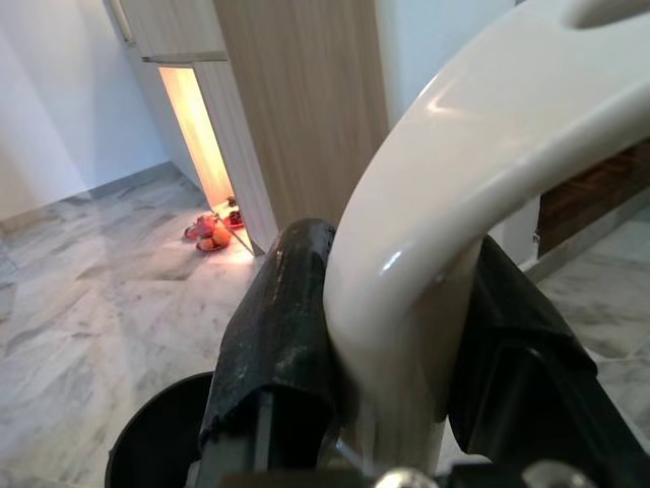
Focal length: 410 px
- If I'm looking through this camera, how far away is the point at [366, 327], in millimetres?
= 56
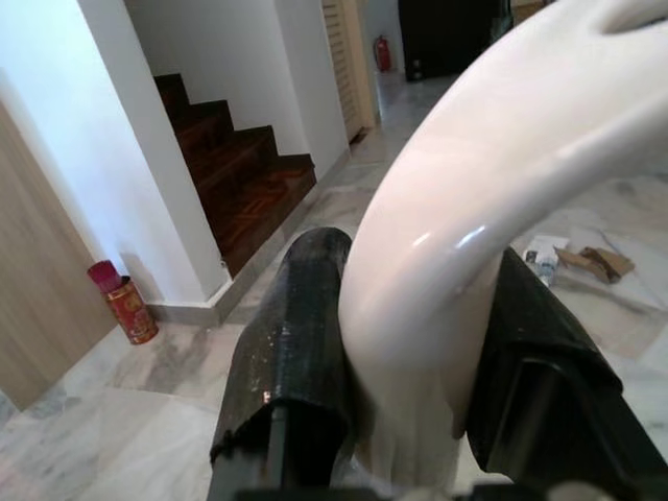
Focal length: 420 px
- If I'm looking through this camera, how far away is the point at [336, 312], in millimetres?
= 64
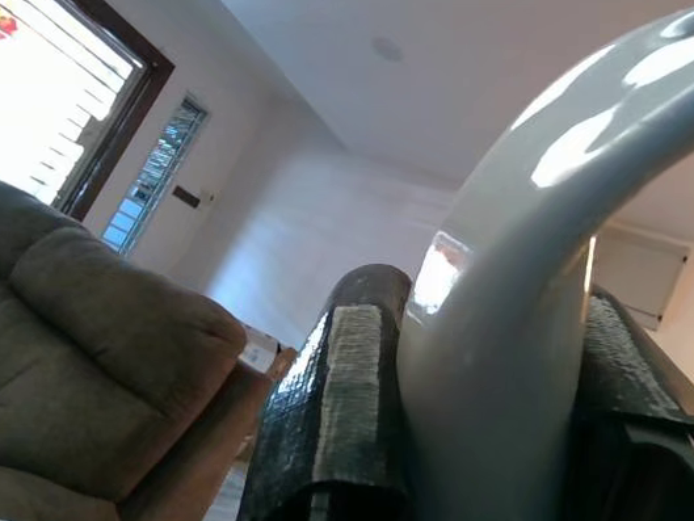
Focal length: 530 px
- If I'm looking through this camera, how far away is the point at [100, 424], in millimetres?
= 850
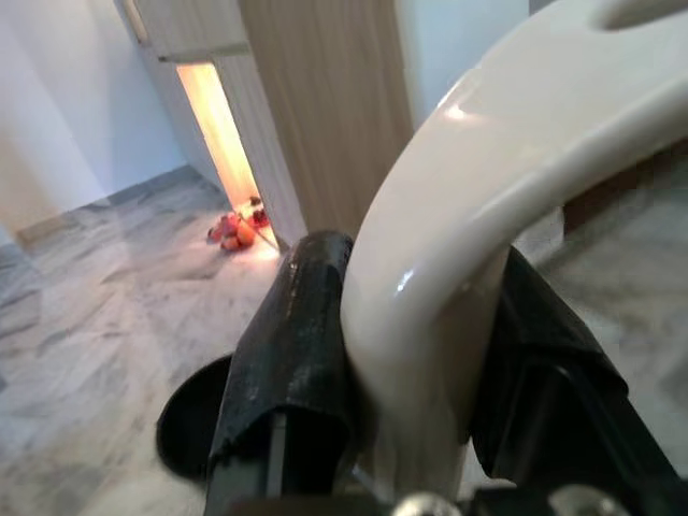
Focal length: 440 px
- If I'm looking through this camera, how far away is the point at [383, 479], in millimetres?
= 68
